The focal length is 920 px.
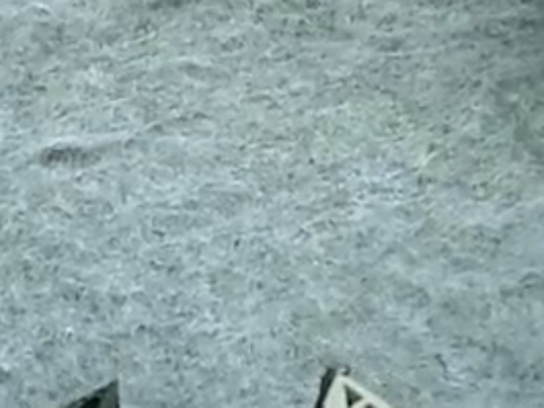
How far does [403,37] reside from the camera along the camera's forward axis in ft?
0.633

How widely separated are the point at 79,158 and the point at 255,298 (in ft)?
0.155

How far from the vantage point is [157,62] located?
194 millimetres

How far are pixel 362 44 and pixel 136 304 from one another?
70 mm

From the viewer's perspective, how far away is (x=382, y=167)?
181 millimetres

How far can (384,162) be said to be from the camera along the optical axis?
0.596 ft

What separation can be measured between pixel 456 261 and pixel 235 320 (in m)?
0.042

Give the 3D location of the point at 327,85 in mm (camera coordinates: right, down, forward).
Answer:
(11, -24, 190)

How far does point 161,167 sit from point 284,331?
42mm

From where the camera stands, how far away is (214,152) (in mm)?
185

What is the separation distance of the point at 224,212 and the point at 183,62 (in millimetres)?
35

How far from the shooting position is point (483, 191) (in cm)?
17.8

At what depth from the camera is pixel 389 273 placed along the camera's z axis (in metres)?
0.172

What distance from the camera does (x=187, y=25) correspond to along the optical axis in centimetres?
19.7

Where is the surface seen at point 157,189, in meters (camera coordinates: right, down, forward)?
(-0.023, -0.003, 0.182)

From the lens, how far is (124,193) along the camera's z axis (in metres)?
0.182

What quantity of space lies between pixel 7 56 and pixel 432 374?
0.360ft

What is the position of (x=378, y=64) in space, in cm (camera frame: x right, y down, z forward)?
(2.1, -2.8, 19.1)
